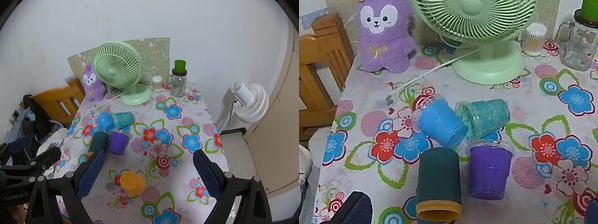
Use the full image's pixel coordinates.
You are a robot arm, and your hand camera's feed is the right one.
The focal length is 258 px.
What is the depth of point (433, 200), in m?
0.343
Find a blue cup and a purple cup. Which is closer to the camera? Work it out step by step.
Blue cup: pixel (442, 121), depth ~ 43.2 cm
Purple cup: pixel (489, 172), depth ~ 37.2 cm
Comparison: 37.2 < 43.2
Closer to the camera: purple cup
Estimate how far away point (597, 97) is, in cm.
54.6
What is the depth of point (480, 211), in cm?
38.9
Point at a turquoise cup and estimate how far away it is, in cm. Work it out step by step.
Pixel: (484, 116)
Opposite edges: (465, 124), (507, 105)
Size in pixels = sqrt((507 - 465)**2 + (124 - 105)**2) = 46 px
True size ~ 8.3 cm
Depth = focal length * true size / size in pixels = 258 * 8.3 / 46 = 46.6 cm
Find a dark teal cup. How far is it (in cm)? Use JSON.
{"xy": [439, 184], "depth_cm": 36.1}
